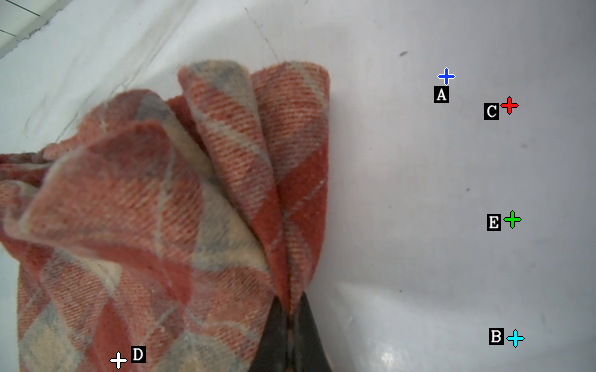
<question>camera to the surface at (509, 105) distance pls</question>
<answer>7.6 centimetres</answer>
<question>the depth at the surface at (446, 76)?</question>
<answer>8.2 centimetres</answer>
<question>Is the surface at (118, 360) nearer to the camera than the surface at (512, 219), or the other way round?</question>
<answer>the surface at (512, 219)</answer>
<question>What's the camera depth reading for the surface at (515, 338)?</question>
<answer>7.8 centimetres</answer>
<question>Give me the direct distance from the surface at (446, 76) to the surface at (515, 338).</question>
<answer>9.7 centimetres</answer>
